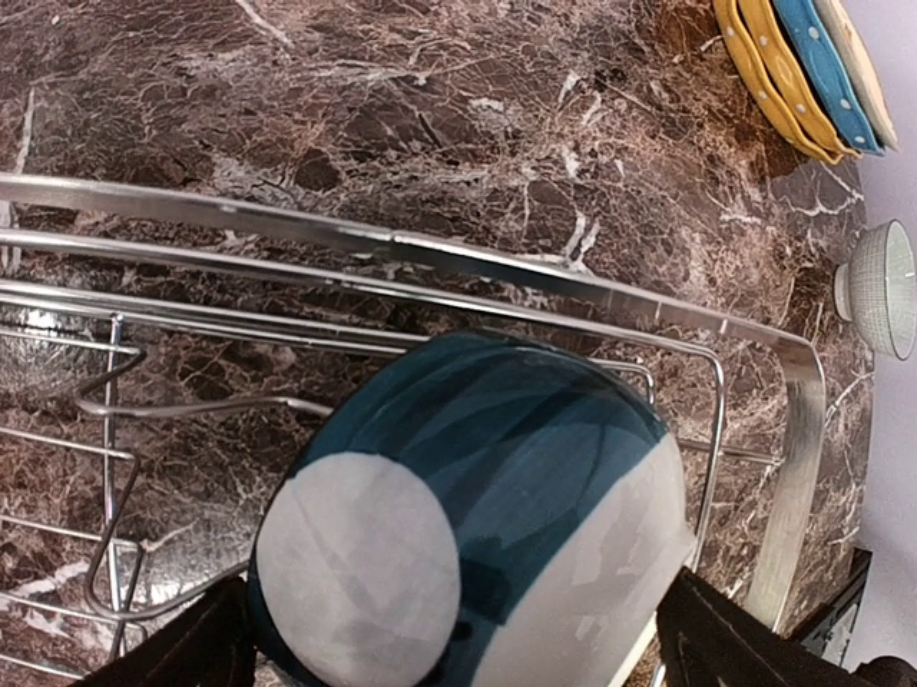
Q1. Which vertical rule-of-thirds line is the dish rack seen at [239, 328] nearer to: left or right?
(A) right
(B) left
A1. (B) left

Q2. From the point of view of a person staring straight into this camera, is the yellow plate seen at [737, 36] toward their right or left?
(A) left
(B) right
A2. (A) left

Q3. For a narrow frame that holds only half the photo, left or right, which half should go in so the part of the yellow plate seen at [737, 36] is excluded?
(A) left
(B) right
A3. (A) left

